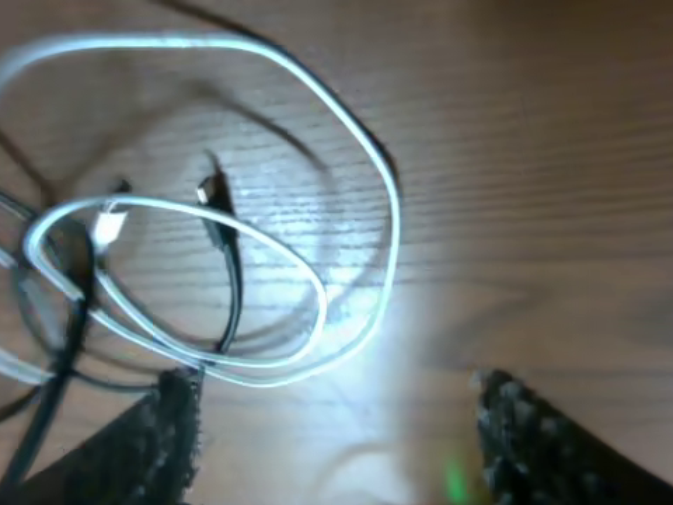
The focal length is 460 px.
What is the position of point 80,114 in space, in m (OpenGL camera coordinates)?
(-0.095, 0.051, -0.166)

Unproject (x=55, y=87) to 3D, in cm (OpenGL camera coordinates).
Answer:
(-10.2, 6.0, -16.1)

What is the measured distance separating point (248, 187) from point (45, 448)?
22.0cm

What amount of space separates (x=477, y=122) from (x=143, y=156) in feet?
0.417

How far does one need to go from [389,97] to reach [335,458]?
21.0 centimetres

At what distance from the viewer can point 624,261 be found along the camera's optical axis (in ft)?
0.652

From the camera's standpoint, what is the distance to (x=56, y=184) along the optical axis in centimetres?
18.1

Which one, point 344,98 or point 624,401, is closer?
point 344,98

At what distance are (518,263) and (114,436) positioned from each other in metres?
0.175

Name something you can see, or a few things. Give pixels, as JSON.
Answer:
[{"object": "white cable", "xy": [393, 213]}]

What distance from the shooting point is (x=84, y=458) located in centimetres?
6.1

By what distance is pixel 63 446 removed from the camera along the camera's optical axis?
269 mm

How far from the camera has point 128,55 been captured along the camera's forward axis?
6.11 inches

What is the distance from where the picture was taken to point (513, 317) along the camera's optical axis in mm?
215

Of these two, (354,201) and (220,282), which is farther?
(220,282)

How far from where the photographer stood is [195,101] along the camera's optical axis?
16.4cm

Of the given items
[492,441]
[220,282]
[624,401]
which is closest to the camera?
[492,441]

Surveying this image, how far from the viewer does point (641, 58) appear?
0.510 feet
